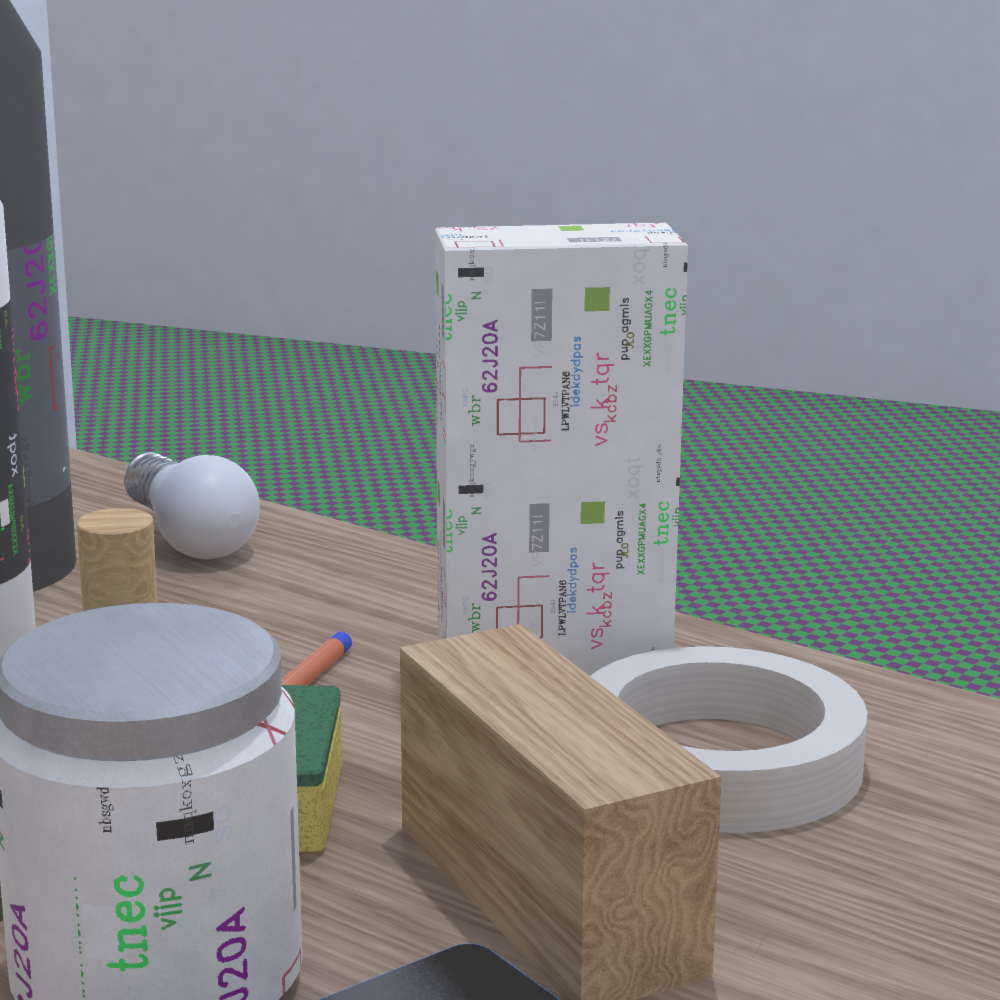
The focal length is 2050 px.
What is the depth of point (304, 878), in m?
0.680
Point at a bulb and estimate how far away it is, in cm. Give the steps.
Position in the image: (196, 502)
Endpoints: (188, 555), (193, 457)
Span in the image = √((193 − 188)² + (555 − 457)²) = 98 px
True span ≈ 4.5 cm
Depth = focal length × true span ÷ span in the image = 2050 × 4.5 ÷ 98 = 94.1 cm
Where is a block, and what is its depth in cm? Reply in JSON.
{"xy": [560, 814], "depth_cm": 59.8}
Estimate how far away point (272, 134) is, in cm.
373.1
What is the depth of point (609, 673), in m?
0.778
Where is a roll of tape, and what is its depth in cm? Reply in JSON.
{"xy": [762, 700], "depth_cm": 78.8}
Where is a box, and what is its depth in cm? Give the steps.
Position in the image: (560, 433)
Endpoints: (437, 450), (680, 449)
Span in the image = √((680 − 437)² + (450 − 449)²) = 243 px
True span ≈ 9.3 cm
Depth = focal length × true span ÷ span in the image = 2050 × 9.3 ÷ 243 = 78.5 cm
